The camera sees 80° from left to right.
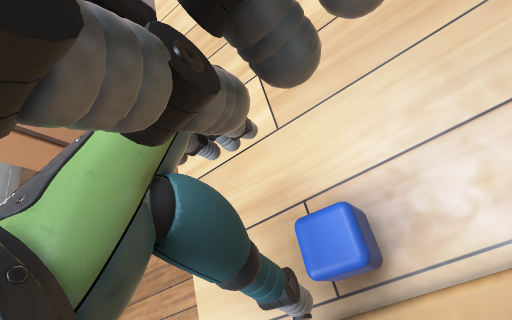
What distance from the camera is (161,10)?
0.597 meters

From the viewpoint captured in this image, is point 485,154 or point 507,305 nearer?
point 507,305

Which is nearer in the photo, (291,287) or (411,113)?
(291,287)

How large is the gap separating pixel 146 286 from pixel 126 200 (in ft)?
6.017

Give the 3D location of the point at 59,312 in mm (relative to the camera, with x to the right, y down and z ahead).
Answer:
(-40, 31, 62)

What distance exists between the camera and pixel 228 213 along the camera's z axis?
109 mm

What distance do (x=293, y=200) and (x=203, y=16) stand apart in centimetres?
27.1

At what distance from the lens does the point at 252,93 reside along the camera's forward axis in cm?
38.7

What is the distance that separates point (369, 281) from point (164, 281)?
158.8cm

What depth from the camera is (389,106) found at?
0.924 ft

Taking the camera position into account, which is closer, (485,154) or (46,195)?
(46,195)

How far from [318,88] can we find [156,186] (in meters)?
0.270

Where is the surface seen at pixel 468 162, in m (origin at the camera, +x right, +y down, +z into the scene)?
(0.161, 0.002, 0.234)

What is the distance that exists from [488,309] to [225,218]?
19.1 cm

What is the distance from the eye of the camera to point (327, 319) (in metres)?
0.256

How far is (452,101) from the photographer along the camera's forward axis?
0.830ft

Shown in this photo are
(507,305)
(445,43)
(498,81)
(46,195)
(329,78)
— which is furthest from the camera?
(329,78)

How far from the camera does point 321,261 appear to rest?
0.731 ft

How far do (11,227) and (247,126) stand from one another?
14.4 cm

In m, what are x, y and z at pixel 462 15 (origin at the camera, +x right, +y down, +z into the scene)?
(0.181, -0.127, 0.270)

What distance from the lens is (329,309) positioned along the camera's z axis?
257 mm

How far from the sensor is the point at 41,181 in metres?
0.083

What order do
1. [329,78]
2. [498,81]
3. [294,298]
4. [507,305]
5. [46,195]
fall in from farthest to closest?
[329,78], [498,81], [507,305], [294,298], [46,195]
